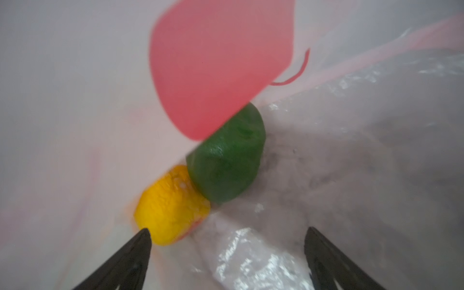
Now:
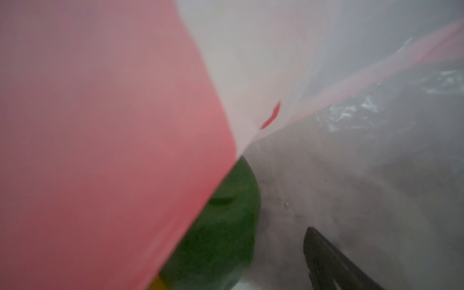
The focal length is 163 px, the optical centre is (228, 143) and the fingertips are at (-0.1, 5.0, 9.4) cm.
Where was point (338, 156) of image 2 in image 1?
[340, 115]
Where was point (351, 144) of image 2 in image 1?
[351, 107]
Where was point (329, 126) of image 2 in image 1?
[338, 92]
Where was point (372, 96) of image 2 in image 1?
[374, 71]
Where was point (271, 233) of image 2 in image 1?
[279, 169]
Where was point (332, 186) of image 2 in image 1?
[331, 137]
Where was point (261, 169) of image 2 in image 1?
[278, 123]
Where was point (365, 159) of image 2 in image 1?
[359, 118]
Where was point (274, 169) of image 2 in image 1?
[288, 123]
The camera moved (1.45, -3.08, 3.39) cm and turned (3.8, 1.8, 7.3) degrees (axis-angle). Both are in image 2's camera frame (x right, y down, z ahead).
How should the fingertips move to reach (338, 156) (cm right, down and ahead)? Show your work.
Same point in image 1: (340, 115)
Lens distortion: small, but non-square pixels can throw off triangulation
Depth ≈ 10.2 cm
Right of the camera = (x - centre x) × depth / focal length = (338 - 228) × 10.2 / 163 = 6.9 cm
Down from the camera = (y - centre y) × depth / focal length = (156 - 143) × 10.2 / 163 = 0.8 cm
From the fingertips = (right, down, depth) - fingertips = (6.9, 0.8, 10.2) - (-0.1, 5.0, 9.4) = (7.0, -4.2, 0.8) cm
Between the fingers? no
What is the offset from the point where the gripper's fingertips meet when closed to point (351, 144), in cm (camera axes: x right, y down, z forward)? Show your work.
Same point in image 1: (351, 107)
Lens distortion: small
With the camera's turn undone = (351, 107) rotated by (-3.8, -1.8, -7.3) degrees = (337, 104)
Parallax in y = 104 - 144 = -40 px
Pixels from centre = 104 - 143 = -39 px
Depth = (focal length × move down - pixels from centre × move ahead) / parallax = (163 × (-3.08) - (-39) × 3.39) / (-40) = (-502.04 - (-132.21)) / (-40) = -369.83 / (-40) = 9.2 cm
Right of the camera = (x - centre x) × depth / focal length = (351 - 228) × 9.2 / 163 = 6.9 cm
Down from the camera = (y - centre y) × depth / focal length = (144 - 143) × 9.2 / 163 = 0.1 cm
From the fingertips = (right, down, depth) - fingertips = (6.9, 0.1, 9.2) - (-0.1, 5.0, 9.4) = (7.0, -4.9, -0.2) cm
Between the fingers? no
